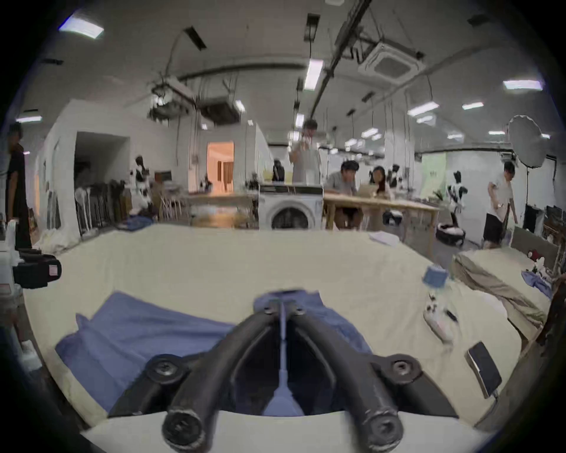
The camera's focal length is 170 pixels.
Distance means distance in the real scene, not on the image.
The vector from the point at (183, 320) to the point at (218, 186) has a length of 6.58 metres.
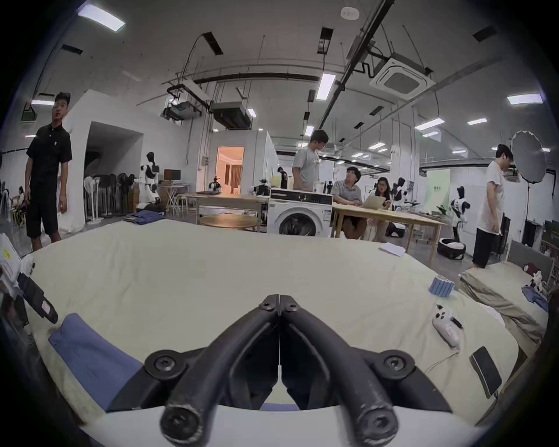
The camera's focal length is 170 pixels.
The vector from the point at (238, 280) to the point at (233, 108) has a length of 5.55 metres.
